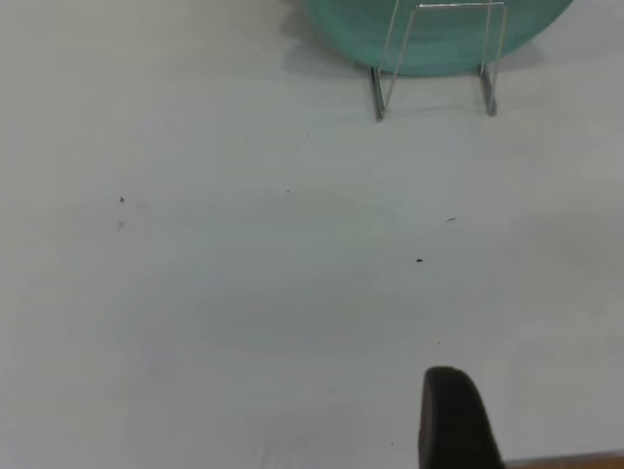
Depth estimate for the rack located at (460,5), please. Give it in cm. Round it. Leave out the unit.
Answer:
49
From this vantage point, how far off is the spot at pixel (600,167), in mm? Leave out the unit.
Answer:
503
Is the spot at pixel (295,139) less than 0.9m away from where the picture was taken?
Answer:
Yes.
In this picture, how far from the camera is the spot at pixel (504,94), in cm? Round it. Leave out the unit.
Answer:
53
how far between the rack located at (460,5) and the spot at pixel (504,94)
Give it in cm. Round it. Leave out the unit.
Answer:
8
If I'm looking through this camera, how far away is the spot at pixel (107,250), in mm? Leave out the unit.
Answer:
476
